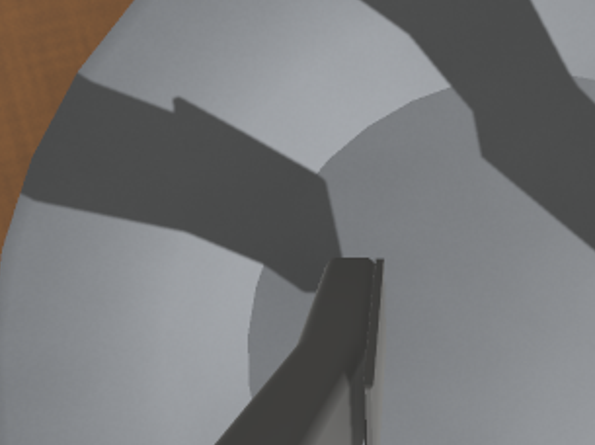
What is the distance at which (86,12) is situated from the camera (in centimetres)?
16.2

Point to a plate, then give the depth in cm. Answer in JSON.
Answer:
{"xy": [519, 213], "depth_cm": 15.1}

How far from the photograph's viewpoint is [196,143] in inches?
5.94

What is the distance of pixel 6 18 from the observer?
0.17 metres

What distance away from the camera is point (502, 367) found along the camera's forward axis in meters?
0.16
